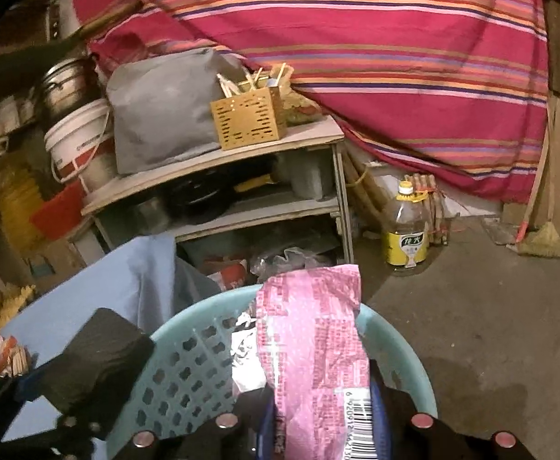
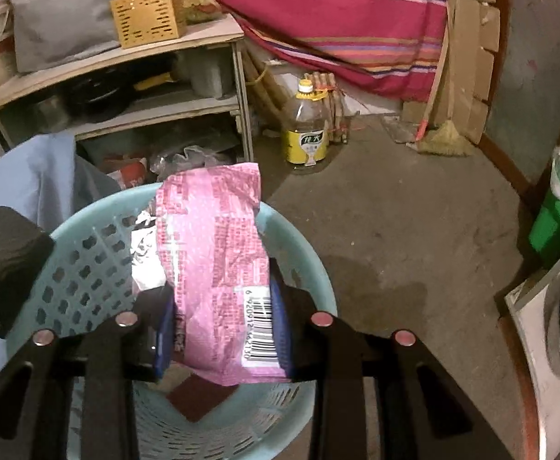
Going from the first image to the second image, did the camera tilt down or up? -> down
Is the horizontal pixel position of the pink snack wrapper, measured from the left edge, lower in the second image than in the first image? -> yes
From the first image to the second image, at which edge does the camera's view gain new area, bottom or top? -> bottom
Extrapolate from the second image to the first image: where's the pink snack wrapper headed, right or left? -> right
